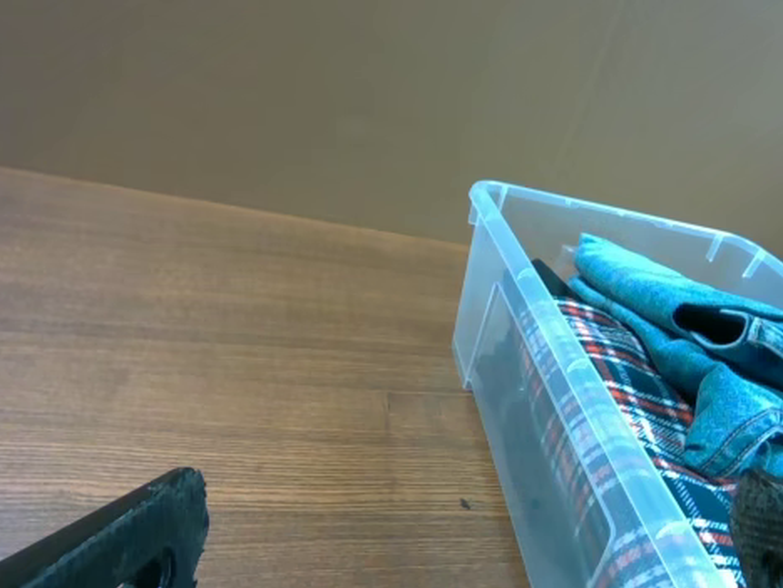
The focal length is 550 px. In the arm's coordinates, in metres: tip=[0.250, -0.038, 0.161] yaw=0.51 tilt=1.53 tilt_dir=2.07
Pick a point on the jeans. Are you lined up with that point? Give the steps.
Jeans: pixel (773, 362)
Going straight down, the gripper lands: below the picture
Gap right in the picture ≈ 0.163 m
Gap up in the picture ≈ 0.150 m
Picture right, in the arm's axes = (cos(yaw), sin(yaw)) = (cos(0.51), sin(0.51)) = (0.873, 0.488)
Picture up, in the arm's axes = (-sin(yaw), cos(yaw)) = (-0.488, 0.873)
Move = gap right · picture right + gap up · picture up = 0.163 · (0.873, 0.488) + 0.150 · (-0.488, 0.873) = (0.069, 0.210) m
Target = tip + move = (0.250, -0.038) + (0.069, 0.210) = (0.319, 0.172) m
Distance to move = √(0.069² + 0.210²) = 0.221 m
Lined up (within 0.02 m)? 0.221 ≥ 0.02, so no
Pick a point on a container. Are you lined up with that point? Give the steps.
Container: pixel (608, 486)
Going straight down, the gripper lands: below the picture
Gap right in the picture ≈ 0.067 m
Gap up in the picture ≈ 0.069 m
Picture right, in the arm's axes = (cos(yaw), sin(yaw)) = (cos(0.51), sin(0.51)) = (0.873, 0.488)
Picture up, in the arm's axes = (-sin(yaw), cos(yaw)) = (-0.488, 0.873)
Move = gap right · picture right + gap up · picture up = 0.067 · (0.873, 0.488) + 0.069 · (-0.488, 0.873) = (0.025, 0.093) m
Target = tip + move = (0.250, -0.038) + (0.025, 0.093) = (0.275, 0.055) m
Distance to move = √(0.025² + 0.093²) = 0.096 m
Lined up (within 0.02 m)? 0.096 ≥ 0.02, so no
